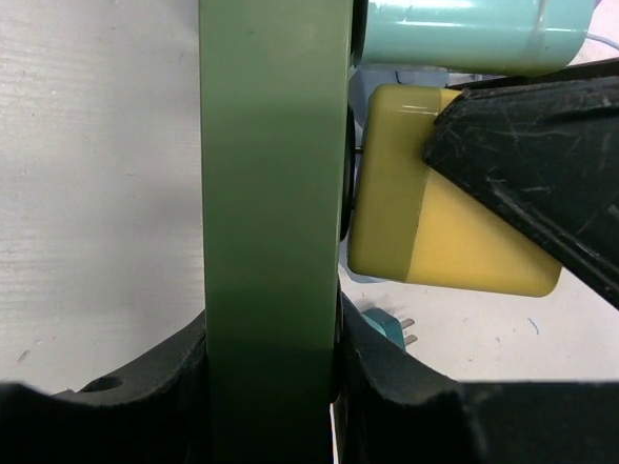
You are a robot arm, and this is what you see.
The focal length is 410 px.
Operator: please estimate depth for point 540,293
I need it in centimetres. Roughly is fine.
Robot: Along the camera's viewing axis, point 540,293 is 8 cm out.
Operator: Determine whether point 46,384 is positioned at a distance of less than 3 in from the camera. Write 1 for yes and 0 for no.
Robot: 0
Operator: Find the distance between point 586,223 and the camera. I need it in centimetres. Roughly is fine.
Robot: Point 586,223 lies at roughly 7 cm from the camera.
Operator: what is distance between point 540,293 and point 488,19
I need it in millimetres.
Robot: The estimated distance from point 488,19 to point 540,293 is 55 mm.
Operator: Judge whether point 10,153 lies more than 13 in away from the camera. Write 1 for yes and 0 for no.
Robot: 0
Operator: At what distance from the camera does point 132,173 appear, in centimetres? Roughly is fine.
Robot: The depth of point 132,173 is 19 cm.
